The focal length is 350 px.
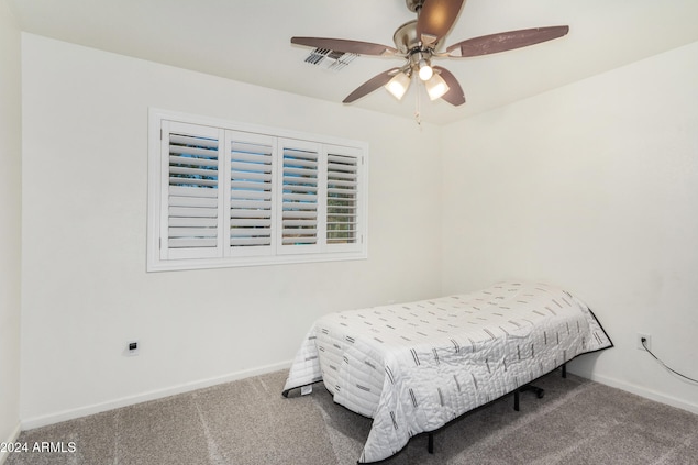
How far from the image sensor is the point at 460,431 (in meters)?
2.15

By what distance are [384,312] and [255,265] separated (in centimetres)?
119

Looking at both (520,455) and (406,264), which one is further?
(406,264)

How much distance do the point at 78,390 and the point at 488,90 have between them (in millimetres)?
3948

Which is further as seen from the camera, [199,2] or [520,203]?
[520,203]

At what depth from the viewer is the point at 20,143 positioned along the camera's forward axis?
2.14 meters

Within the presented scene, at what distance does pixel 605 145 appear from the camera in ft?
9.16

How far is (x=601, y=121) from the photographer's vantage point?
281 cm

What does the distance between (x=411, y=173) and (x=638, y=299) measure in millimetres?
2324

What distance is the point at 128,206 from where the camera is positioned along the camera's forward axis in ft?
8.19

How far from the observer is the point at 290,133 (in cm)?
315

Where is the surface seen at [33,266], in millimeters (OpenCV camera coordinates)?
(-2015, 218, 2213)

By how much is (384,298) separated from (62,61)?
3.27 meters

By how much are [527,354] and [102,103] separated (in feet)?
11.0

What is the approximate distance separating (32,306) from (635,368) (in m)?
4.27

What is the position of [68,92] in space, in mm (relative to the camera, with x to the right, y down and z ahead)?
(-1870, -930, 2315)

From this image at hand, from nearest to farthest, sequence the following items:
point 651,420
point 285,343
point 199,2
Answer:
1. point 199,2
2. point 651,420
3. point 285,343

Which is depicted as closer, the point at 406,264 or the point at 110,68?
the point at 110,68

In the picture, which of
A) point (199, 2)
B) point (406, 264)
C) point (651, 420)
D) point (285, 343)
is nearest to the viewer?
point (199, 2)

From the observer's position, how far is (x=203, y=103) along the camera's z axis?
2.78 m

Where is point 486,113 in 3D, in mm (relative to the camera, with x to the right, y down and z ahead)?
(1463, -1263, 3688)

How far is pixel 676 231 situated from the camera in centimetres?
244

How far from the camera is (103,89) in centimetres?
242
